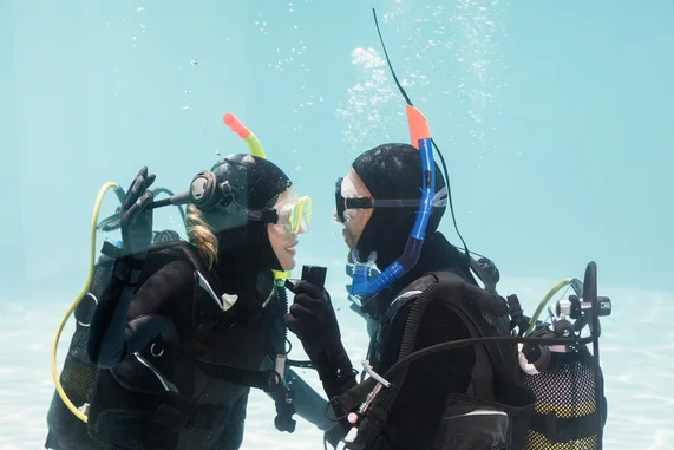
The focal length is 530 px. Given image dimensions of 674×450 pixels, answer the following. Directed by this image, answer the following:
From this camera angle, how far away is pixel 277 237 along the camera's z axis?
10.1 ft

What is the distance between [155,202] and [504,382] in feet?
5.42

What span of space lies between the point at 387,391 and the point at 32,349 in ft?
40.9

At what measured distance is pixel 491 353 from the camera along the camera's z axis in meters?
2.06

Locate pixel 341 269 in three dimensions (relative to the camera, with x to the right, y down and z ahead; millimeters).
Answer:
(293, 2796, 32848)

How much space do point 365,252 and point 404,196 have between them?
0.35m

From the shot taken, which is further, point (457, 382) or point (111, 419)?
point (111, 419)

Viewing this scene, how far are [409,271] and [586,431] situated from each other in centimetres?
100

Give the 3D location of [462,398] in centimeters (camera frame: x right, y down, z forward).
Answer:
(47, 65, 199)

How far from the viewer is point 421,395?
1.94 meters

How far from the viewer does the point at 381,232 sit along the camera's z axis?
253 centimetres

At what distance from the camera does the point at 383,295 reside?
2.85 meters

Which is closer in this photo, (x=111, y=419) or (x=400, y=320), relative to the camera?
(x=400, y=320)

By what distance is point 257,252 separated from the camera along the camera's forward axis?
3059 mm

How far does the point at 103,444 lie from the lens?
2.81m

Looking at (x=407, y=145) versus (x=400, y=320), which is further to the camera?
(x=407, y=145)

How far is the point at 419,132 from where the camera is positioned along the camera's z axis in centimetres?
264

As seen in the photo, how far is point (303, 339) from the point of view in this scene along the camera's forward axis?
7.23 feet

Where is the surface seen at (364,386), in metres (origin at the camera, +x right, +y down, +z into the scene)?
(0.11, 0.63, 2.06)

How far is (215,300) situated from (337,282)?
21676 mm

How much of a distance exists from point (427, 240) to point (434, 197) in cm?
21
